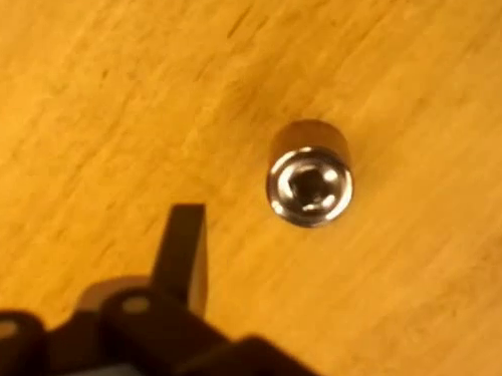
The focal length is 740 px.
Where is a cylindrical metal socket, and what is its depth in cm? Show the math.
Position in the image: (308, 174)
Edges: (309, 120), (309, 227)
Size in the image = 227 - 120 = 107 px
Physical size: about 3.5 cm
Distance from the camera = focal length * physical size / size in the image = 740 * 3.5 / 107 = 24.2 cm
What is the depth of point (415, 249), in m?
0.258
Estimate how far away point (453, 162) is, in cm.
24.7
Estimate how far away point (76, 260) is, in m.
0.269
